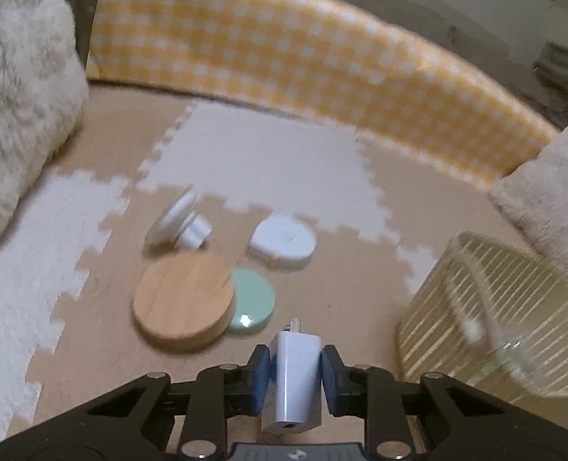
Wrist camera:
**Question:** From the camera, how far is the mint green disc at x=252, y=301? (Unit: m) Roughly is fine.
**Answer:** 0.22 metres or so.

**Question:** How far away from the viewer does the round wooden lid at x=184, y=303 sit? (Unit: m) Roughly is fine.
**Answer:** It's roughly 0.19 metres from the lens.

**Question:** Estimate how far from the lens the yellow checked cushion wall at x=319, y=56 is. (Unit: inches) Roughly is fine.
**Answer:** It's roughly 19 inches from the lens.

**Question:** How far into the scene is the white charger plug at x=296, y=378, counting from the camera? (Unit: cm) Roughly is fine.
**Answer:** It's 13 centimetres away.

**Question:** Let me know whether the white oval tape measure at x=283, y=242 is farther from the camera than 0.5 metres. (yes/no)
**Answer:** No

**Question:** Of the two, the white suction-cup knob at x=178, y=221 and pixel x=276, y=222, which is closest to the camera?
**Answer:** The nearer one is the white suction-cup knob at x=178, y=221.

